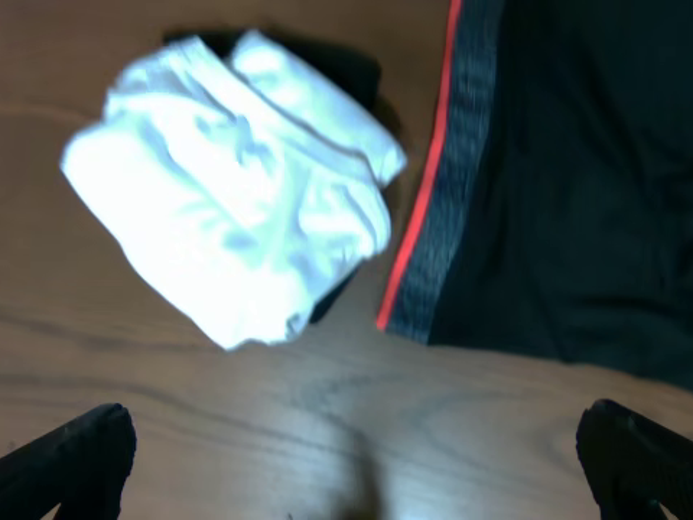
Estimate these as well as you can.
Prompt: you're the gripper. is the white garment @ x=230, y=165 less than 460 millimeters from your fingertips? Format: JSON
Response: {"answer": true}

